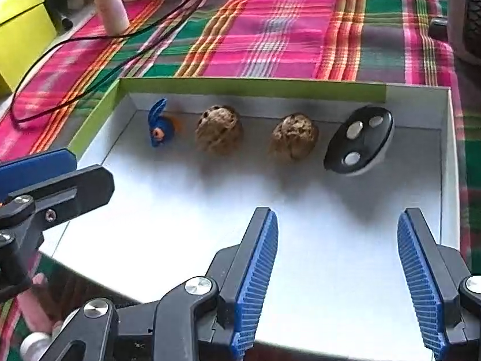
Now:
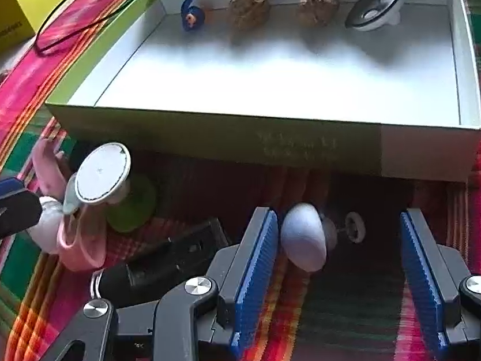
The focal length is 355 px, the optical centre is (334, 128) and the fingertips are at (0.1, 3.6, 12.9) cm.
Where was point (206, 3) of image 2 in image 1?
[177, 107]
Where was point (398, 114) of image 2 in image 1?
[373, 298]
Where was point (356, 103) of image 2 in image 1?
[330, 275]
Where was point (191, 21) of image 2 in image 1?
[159, 136]
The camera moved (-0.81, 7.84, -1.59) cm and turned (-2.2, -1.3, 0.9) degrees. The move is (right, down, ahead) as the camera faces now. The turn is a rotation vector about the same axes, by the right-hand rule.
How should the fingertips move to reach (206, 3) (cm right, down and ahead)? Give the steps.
Match in image 1: (177, 107)
Lens distortion: too large to triangulate
Estimated depth ≈ 26.5 cm
Right of the camera ≈ -10.4 cm
Down from the camera ≈ -10.2 cm
From the fingertips = (right, down, depth) - fingertips = (-10.4, -10.2, 26.5) - (0.1, 3.6, 12.9) = (-10.5, -13.8, 13.6) cm
Is that point where the fingertips would close? no
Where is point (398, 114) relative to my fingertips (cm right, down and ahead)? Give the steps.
Match in image 1: (373, 298)
Lens distortion: noticeable, but triangulation still works here
With the camera's turn undone = (373, 298) rotated by (2.2, 1.3, -0.9) degrees = (383, 281)
Shift in y = 281 - 114 = 167 px
Pixels from centre = 281 - 128 = 153 px
Depth = (focal length * move down - pixels from centre * move ahead) / shift = (355 * 7.84 - 153 * (-1.59)) / 167 = (2783.2 - (-243.27)) / 167 = 3026.47 / 167 = 18.1 cm
Right of the camera = (x - centre x) * depth / focal length = (398 - 334) * 18.1 / 355 = 3.3 cm
Down from the camera = (y - centre y) * depth / focal length = (114 - 128) * 18.1 / 355 = -0.7 cm
From the fingertips = (right, down, depth) - fingertips = (3.3, -0.7, 18.1) - (0.1, 3.6, 12.9) = (3.2, -4.3, 5.2) cm
Is that point where the fingertips would close? no
